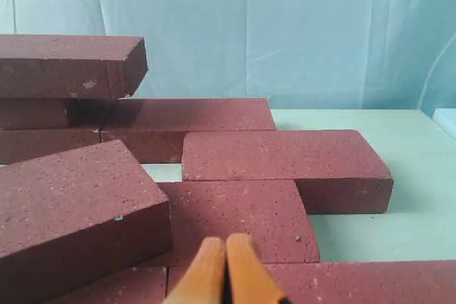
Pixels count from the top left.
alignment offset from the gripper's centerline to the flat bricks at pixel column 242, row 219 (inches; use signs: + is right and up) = (0.6, -3.7)
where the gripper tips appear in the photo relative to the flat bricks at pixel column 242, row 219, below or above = below
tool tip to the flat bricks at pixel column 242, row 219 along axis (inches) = 8.0
